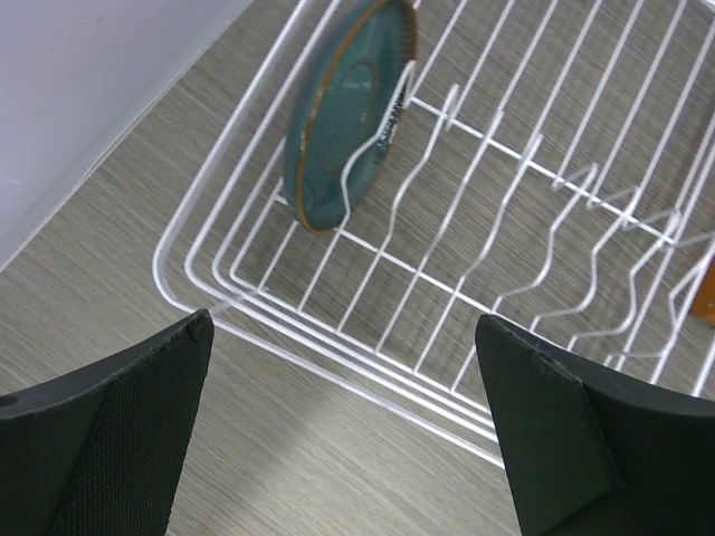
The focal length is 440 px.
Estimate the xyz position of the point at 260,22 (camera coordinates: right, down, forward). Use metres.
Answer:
(-0.072, -0.183, 0.321)

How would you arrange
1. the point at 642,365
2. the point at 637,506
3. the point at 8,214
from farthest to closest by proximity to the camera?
the point at 642,365
the point at 8,214
the point at 637,506

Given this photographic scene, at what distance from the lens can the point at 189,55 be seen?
1.032ft

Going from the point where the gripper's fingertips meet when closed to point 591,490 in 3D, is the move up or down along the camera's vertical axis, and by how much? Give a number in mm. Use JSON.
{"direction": "down", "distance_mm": 23}

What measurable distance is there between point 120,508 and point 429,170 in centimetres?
28.8

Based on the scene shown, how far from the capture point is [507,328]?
126 mm

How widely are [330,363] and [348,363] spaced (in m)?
0.01

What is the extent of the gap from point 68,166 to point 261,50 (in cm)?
16.1

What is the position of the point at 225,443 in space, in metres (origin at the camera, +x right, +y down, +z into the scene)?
(-0.093, 0.120, 0.303)

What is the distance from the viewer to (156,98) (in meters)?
0.31

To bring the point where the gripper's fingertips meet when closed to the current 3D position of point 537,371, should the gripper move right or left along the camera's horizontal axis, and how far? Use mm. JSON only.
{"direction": "right", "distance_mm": 45}

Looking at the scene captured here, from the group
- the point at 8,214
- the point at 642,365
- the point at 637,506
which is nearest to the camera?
the point at 637,506

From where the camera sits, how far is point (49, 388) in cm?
8.4

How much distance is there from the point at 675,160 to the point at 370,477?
34.2 cm

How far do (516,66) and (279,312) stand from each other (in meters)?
0.26

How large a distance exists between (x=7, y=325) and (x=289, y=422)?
0.20 m

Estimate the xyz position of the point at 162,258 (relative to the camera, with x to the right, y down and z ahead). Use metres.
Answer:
(-0.137, -0.008, 0.305)

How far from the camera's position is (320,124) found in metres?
0.22

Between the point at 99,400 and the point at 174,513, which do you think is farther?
the point at 174,513

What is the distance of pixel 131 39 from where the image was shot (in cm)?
28.2

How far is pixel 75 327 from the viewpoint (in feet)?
0.98

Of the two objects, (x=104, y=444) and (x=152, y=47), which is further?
(x=152, y=47)

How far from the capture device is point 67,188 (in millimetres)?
304

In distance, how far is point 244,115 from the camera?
31.5cm

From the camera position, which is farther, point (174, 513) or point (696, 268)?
point (696, 268)

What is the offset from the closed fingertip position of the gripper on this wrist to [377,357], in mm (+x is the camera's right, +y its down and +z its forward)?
(17, 45, 167)

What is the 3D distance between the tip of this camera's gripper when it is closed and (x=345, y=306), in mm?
167
